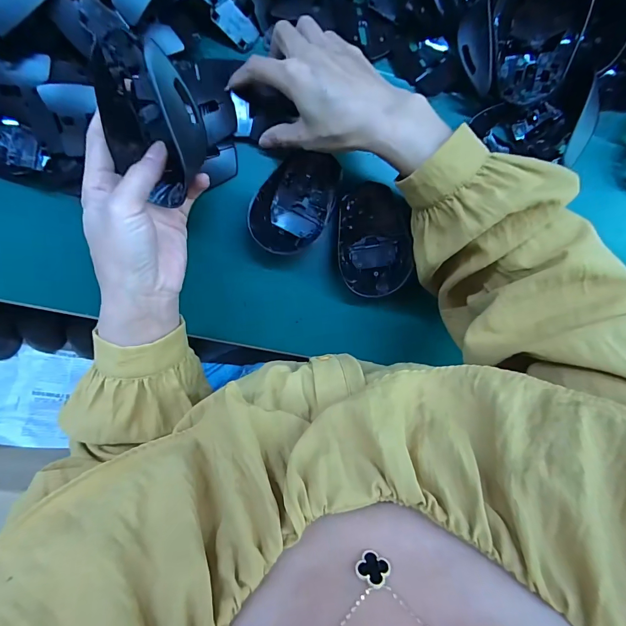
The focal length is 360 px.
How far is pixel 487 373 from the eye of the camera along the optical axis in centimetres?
23.1

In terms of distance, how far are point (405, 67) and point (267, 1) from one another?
0.148 metres

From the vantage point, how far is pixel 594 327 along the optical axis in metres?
0.223

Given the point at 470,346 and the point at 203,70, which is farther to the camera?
the point at 203,70

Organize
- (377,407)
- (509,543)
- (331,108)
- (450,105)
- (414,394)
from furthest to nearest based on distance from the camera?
(450,105) > (331,108) > (414,394) > (377,407) > (509,543)

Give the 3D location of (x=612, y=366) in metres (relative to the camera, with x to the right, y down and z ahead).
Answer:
(0.171, 0.031, 0.208)

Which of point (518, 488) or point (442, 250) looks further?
point (442, 250)

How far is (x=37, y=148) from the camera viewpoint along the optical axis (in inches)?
12.72

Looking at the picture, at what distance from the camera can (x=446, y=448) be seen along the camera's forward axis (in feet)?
0.612

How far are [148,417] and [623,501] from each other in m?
0.290

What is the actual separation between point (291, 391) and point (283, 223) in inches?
7.08

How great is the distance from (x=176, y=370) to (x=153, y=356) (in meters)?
0.029

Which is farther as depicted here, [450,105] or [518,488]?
[450,105]

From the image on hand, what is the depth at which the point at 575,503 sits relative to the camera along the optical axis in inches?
6.02

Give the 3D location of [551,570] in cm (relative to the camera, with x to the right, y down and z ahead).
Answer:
(9.4, 10.2, 14.4)

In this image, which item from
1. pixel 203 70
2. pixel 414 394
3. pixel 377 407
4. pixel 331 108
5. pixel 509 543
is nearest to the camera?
pixel 509 543

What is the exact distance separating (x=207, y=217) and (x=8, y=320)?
0.490 meters

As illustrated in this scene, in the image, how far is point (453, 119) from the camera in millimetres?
374

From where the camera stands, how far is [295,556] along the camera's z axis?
0.516 ft

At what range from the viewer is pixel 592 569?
5.46 inches

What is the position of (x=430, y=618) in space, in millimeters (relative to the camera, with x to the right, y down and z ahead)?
(44, 114, 136)

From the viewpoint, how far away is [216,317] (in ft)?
1.256

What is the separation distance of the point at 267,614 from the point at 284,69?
0.332 m
